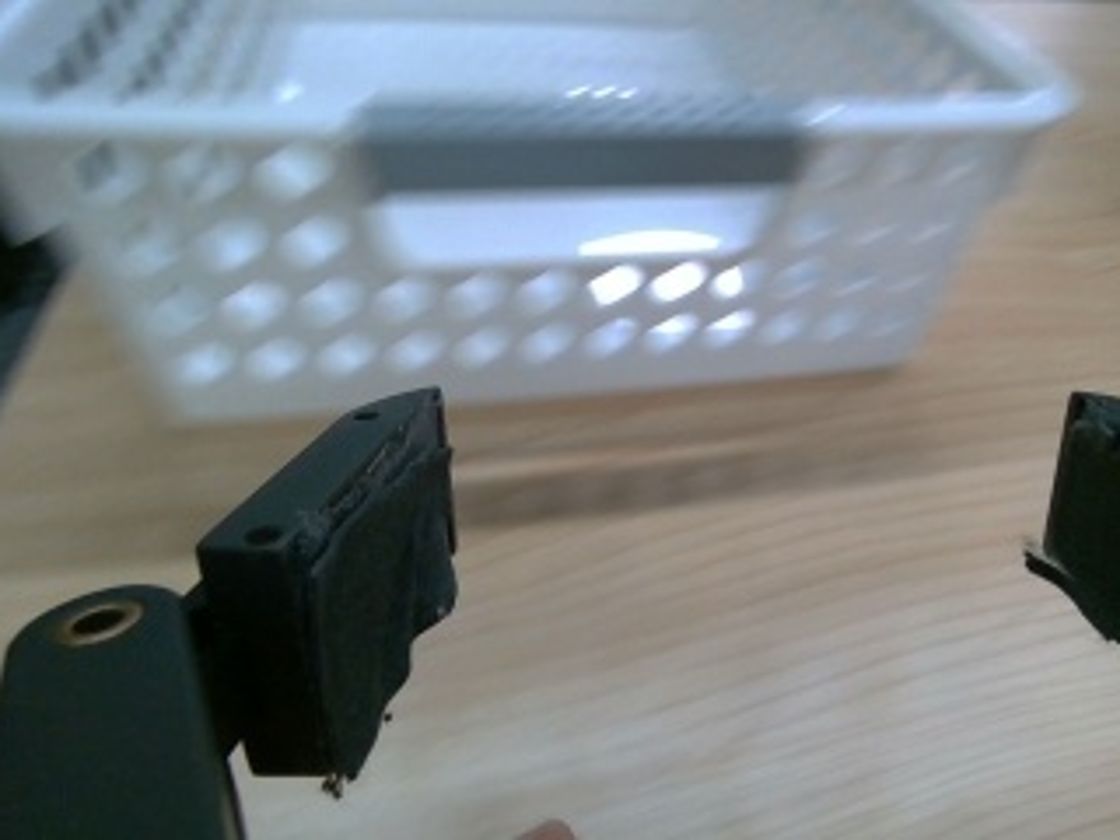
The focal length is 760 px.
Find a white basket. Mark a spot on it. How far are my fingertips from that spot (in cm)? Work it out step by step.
Where the fingertips would meet: pixel (740, 470), depth ≈ 11.4 cm
White basket: pixel (295, 243), depth ≈ 14.7 cm
Ahead = object depth - fingertip depth = 14.7 - 11.4 = 3.3 cm
Right of the fingertips ≈ -8.3 cm
Down from the fingertips ≈ -4.2 cm
Total distance = √(ahead² + right² + down²) = √(3.3² + (-8.3)² + (-4.2)²) = 9.9 cm
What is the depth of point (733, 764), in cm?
13.8
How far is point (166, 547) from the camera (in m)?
0.16
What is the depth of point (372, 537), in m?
0.07
